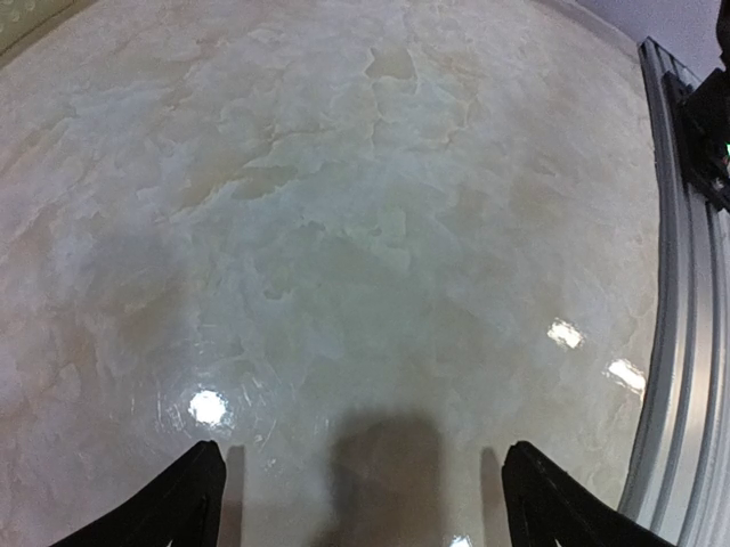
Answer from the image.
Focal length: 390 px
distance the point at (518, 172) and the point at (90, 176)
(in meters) 0.204 meters.
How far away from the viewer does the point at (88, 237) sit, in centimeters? 12.9 centimeters.
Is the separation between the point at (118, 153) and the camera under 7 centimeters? Nope.
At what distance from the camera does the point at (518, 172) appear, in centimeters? 18.2 centimeters.
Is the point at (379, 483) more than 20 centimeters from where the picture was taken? Nope.
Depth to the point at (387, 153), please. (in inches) 6.7 inches.
